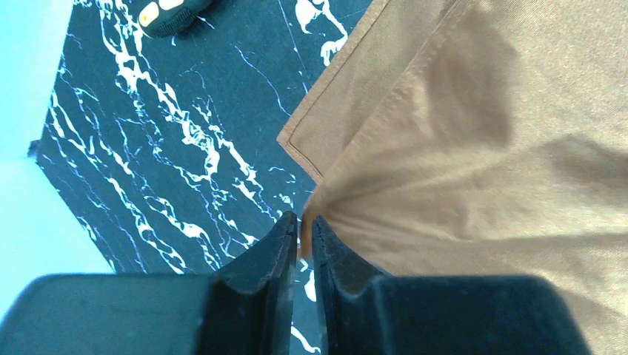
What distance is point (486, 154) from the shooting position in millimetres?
164

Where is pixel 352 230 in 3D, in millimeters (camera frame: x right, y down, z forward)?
(30, 33, 212)

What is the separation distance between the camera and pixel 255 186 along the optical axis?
250mm

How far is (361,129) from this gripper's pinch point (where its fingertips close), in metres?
0.074

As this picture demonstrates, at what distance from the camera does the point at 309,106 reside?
8.21 inches

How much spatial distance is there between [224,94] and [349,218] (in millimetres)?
130

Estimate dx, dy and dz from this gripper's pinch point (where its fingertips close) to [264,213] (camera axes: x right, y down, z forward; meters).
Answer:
(-0.033, 0.008, 0.104)

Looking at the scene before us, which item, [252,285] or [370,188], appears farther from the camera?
[370,188]

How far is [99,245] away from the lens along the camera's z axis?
1.322ft

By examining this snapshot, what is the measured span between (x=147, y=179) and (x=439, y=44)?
0.281 meters

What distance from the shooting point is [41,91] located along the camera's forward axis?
14.32 inches

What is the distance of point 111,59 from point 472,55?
0.983 ft

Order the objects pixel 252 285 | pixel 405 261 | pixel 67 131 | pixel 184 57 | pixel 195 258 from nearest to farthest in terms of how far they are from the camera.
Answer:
pixel 252 285, pixel 405 261, pixel 184 57, pixel 195 258, pixel 67 131

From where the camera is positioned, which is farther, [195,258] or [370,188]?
[195,258]

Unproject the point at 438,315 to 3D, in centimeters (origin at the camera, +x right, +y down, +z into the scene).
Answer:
(1.3, 1.3, 3.1)

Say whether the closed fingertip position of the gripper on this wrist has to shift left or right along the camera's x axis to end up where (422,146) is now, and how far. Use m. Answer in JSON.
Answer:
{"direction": "right", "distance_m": 0.066}

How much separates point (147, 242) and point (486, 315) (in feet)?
1.227

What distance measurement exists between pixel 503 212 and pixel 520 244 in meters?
0.019

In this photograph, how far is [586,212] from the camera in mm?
150

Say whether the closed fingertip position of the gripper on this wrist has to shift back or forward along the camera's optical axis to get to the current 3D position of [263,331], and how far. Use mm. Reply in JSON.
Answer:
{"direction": "back", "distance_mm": 89}

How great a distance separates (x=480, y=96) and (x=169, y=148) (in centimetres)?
24.7

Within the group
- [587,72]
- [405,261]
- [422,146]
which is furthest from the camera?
[405,261]

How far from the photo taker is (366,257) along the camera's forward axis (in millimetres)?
216

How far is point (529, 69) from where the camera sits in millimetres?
146

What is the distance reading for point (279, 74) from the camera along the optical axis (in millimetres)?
212

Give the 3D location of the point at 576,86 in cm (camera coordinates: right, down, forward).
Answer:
(11.9, -4.2, 14.0)

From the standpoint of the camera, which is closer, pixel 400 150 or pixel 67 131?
pixel 400 150
